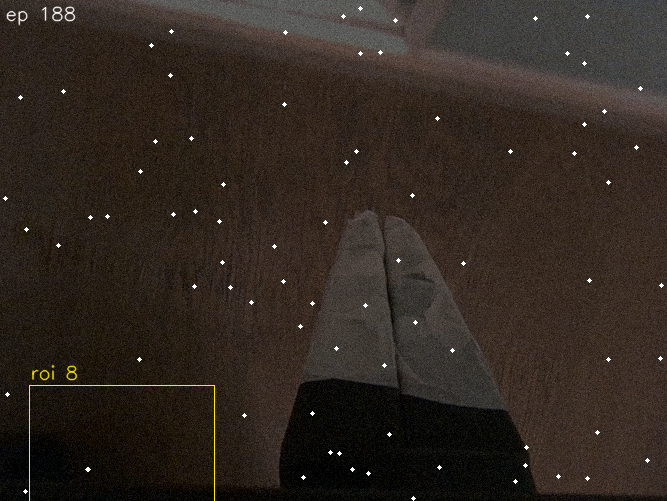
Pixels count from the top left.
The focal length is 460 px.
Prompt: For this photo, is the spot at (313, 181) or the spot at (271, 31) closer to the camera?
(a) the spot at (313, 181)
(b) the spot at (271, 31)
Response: b

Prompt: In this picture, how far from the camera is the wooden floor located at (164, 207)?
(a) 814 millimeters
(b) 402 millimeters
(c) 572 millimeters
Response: c

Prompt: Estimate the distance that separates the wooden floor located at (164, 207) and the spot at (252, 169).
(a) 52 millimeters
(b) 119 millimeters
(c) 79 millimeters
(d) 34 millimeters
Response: b

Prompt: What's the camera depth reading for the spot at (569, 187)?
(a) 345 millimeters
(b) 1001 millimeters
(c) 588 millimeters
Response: c

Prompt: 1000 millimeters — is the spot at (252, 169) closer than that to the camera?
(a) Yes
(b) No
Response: a

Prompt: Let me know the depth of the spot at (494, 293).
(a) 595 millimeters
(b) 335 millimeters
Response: a

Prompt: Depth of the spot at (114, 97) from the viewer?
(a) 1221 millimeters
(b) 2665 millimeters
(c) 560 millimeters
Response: c

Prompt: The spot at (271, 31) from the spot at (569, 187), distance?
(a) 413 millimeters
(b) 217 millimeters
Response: a

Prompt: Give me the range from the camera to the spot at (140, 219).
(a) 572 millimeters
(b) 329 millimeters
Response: a

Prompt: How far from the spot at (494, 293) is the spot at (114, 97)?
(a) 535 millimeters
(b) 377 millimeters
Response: a

